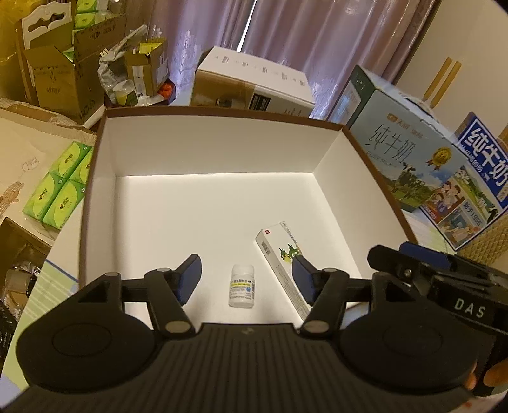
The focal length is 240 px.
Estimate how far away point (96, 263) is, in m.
0.16
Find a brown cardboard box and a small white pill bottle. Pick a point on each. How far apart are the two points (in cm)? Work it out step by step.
Brown cardboard box: at (147, 72), depth ≈ 70.4 cm
Small white pill bottle: at (242, 274), depth ≈ 25.4 cm
Offset in the image plane ≈ 65.1 cm
Depth offset = 70.4 − 25.4 = 45.0 cm
Total distance = √(offset in the image plane² + depth offset²) = √(65.1² + 45.0²) = 79.1 cm
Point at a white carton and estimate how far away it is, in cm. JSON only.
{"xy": [277, 244], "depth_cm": 28.7}
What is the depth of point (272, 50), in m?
1.09
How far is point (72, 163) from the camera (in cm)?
49.0
